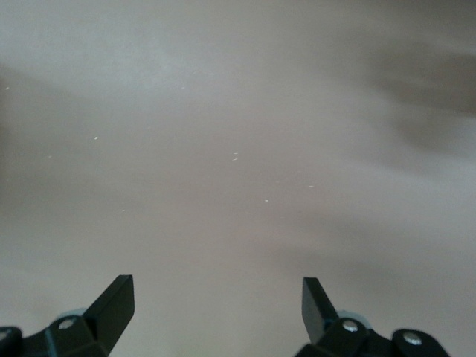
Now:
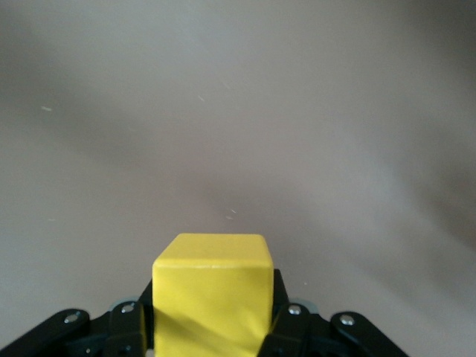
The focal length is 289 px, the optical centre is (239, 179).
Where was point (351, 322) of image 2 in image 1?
on the gripper
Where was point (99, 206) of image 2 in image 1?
[150, 187]
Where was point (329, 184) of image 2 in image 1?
[293, 106]
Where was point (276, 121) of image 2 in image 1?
[237, 81]
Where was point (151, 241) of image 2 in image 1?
[192, 198]
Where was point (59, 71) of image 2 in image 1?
[97, 111]
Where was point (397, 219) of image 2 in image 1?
[355, 110]
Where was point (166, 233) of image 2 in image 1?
[199, 188]
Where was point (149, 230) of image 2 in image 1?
[187, 191]
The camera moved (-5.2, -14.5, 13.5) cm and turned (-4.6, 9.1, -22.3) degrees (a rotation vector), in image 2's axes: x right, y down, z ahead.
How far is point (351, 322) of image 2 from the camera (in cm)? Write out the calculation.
In image 1: it moves with the camera, so can't triangulate
Estimated depth ≈ 10.4 cm
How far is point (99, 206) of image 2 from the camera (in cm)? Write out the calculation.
In image 1: (150, 187)
Lens distortion: small
Corrected for the turn = (150, 187) rotated by (4.6, -9.1, 22.3) degrees = (106, 118)
Parallax in y = 118 − 206 = -88 px
Pixels from centre = 118 − 179 = -61 px
Depth = (focal length × move down − pixels from centre × move ahead) ÷ parallax = (289 × (-14.5) − (-61) × 13.5) ÷ (-88) = (-4190.5 − (-823.5)) ÷ (-88) = -3367 ÷ (-88) = 38.3 cm
